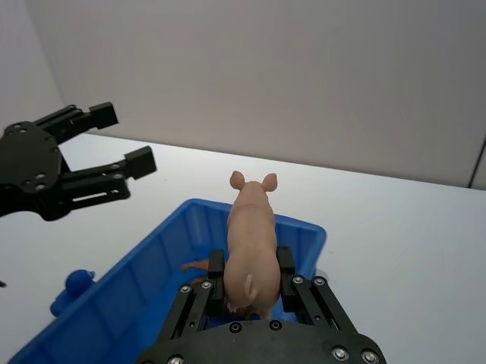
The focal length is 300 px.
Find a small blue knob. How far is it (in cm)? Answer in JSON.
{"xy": [77, 282], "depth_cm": 33.0}
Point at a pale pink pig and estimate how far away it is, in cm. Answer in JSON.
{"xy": [250, 242], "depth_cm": 15.2}
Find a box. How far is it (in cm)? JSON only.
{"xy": [205, 227], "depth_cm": 39.3}
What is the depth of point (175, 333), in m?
0.11
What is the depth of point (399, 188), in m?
0.49
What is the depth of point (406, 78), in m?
0.45
